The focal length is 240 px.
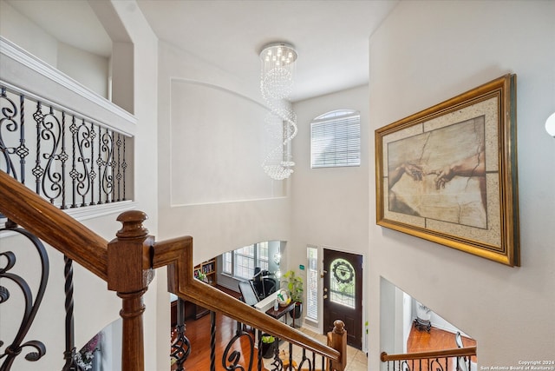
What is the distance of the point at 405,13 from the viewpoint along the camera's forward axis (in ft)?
7.92

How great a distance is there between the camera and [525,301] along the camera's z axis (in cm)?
137

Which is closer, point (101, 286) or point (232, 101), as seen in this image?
point (101, 286)

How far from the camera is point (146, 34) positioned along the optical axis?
2.86m

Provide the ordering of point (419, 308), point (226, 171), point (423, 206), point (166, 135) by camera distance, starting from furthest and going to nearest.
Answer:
point (419, 308) > point (226, 171) > point (166, 135) > point (423, 206)

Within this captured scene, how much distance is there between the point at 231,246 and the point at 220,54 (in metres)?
3.07

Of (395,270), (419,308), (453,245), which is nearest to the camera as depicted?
(453,245)

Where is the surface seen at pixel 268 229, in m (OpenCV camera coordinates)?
(-0.20, 0.95, 5.22)

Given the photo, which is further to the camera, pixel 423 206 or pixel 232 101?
pixel 232 101

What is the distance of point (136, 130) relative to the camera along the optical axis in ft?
8.52

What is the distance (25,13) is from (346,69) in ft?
13.6

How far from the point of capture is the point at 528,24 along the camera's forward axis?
4.52ft

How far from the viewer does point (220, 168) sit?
421 centimetres

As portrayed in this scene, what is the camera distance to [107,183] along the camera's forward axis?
6.72 ft

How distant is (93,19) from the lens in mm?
2779

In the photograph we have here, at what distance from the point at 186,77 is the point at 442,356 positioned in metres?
4.49

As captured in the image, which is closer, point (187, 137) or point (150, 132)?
point (150, 132)

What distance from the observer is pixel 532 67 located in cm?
137

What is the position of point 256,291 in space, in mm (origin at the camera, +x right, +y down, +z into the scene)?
(-496, 2471, 5691)

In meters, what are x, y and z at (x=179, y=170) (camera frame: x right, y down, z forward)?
(-1.42, -0.21, 3.54)

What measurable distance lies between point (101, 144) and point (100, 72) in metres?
2.39

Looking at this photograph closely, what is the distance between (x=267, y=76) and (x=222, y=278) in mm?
6704

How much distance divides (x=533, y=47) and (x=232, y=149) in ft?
12.6
